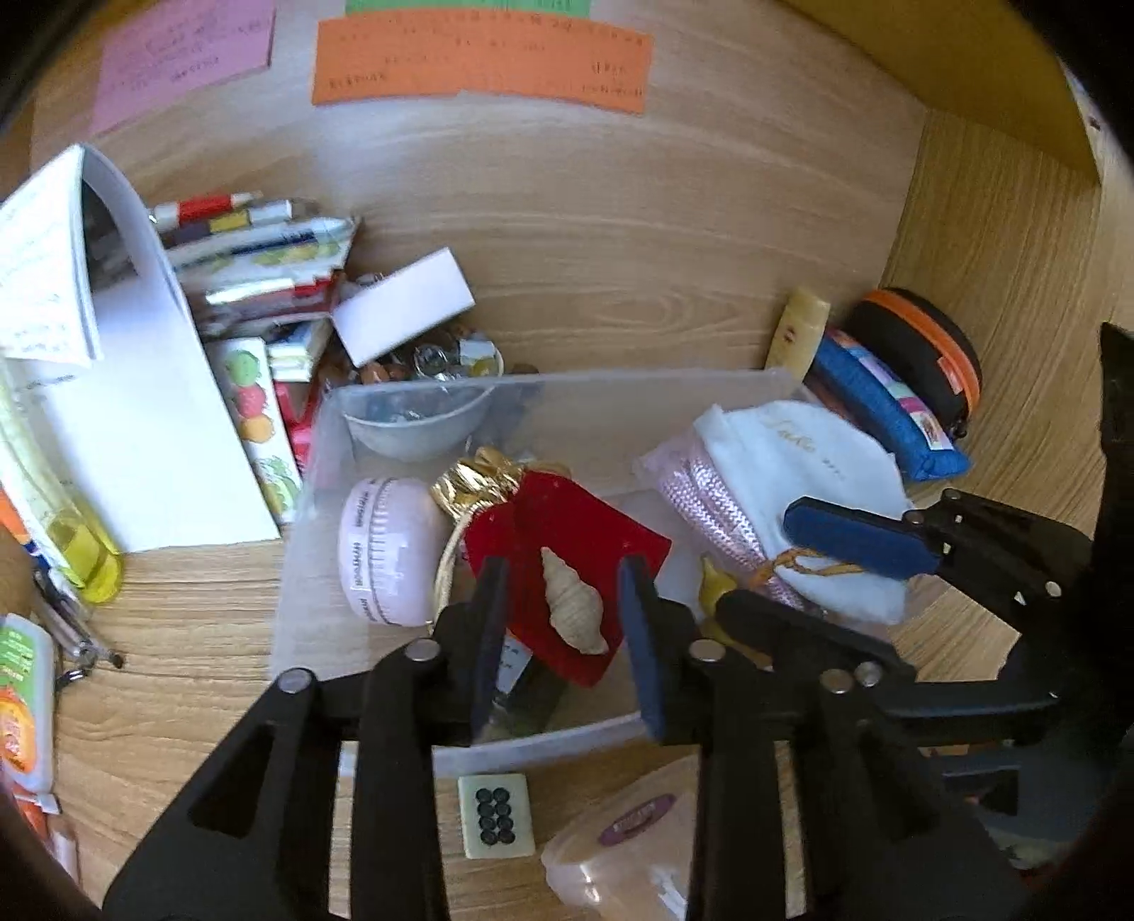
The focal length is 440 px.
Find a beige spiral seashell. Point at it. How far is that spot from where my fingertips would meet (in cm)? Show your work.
Where the fingertips would meet: at (566, 572), depth ≈ 13.1 cm
Beige spiral seashell: at (576, 606), depth ≈ 13.5 cm
Forward = object depth - fingertip depth = 13.5 - 13.1 = 0.4 cm
Right of the fingertips ≈ 0.3 cm
Down from the fingertips ≈ 1.3 cm
Distance = √(forward² + right² + down²) = √(0.4² + 0.3² + 1.3²) = 1.4 cm
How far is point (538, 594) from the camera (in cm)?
13.9
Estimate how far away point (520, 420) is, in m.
0.22
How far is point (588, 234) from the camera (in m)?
0.27
